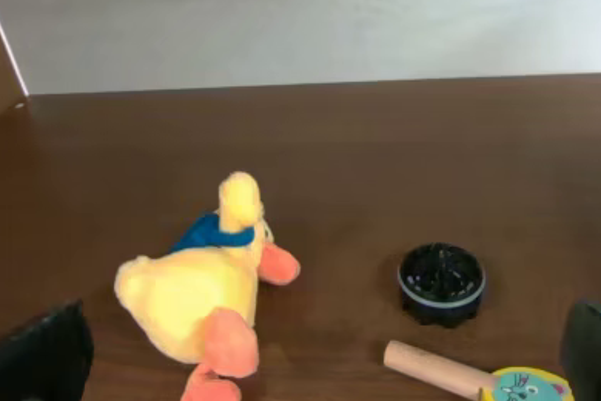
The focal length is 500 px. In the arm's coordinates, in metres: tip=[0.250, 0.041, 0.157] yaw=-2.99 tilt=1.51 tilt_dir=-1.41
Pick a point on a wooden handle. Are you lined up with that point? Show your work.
Wooden handle: pixel (456, 378)
Where the gripper would land if it went straight down: below the picture
Error right in the picture ≈ 0.050 m
Error up in the picture ≈ 0.099 m
Picture right, in the arm's axes = (cos(yaw), sin(yaw)) = (cos(-2.99), sin(-2.99)) = (-0.989, -0.151)
Picture up, in the arm's axes = (-sin(yaw), cos(yaw)) = (0.151, -0.989)
Move = error right × picture right + error up × picture up = 0.050 × (-0.989, -0.151) + 0.099 × (0.151, -0.989) = (-0.035, -0.105) m
Goal = tip + move = (0.250, 0.041) + (-0.035, -0.105) = (0.215, -0.064) m
Length of the move = √((-0.035)² + (-0.105)²) = 0.111 m
Lined up (within 0.02 m)? 0.111 ≥ 0.02, so no
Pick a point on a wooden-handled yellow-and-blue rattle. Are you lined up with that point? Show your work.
Wooden-handled yellow-and-blue rattle: pixel (524, 398)
Where the gripper would land if it went straight down: below the picture
Error right in the picture ≈ 0.079 m
Error up in the picture ≈ 0.082 m
Picture right, in the arm's axes = (cos(yaw), sin(yaw)) = (cos(-2.99), sin(-2.99)) = (-0.989, -0.151)
Picture up, in the arm's axes = (-sin(yaw), cos(yaw)) = (0.151, -0.989)
Move = error right × picture right + error up × picture up = 0.079 × (-0.989, -0.151) + 0.082 × (0.151, -0.989) = (-0.066, -0.093) m
Goal = tip + move = (0.250, 0.041) + (-0.066, -0.093) = (0.184, -0.052) m
Length of the move = √((-0.066)² + (-0.093)²) = 0.114 m
Lined up (within 0.02 m)? 0.114 ≥ 0.02, so no
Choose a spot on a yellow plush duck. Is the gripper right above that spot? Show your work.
Yellow plush duck: pixel (185, 293)
Where the gripper would land if it went straight down: below the picture
Error right in the picture ≈ -0.088 m
Error up in the picture ≈ 0.128 m
Picture right, in the arm's axes = (cos(yaw), sin(yaw)) = (cos(-2.99), sin(-2.99)) = (-0.989, -0.151)
Picture up, in the arm's axes = (-sin(yaw), cos(yaw)) = (0.151, -0.989)
Move = error right × picture right + error up × picture up = -0.088 × (-0.989, -0.151) + 0.128 × (0.151, -0.989) = (0.106, -0.113) m
Goal = tip + move = (0.250, 0.041) + (0.106, -0.113) = (0.356, -0.072) m
Length of the move = √(0.106² + (-0.113)²) = 0.155 m
Lined up (within 0.02 m)? 0.155 ≥ 0.02, so no
